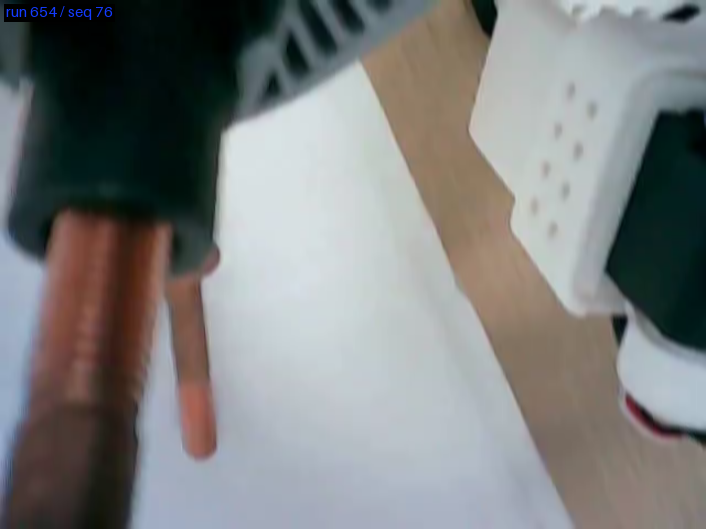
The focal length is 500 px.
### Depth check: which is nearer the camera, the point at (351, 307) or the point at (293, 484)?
The point at (293, 484)

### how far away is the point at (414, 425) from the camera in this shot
About 257 mm

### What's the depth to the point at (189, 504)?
About 242 mm

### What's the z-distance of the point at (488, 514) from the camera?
About 232 mm

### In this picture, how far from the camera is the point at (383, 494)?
About 239 mm

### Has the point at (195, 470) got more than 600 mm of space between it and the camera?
No

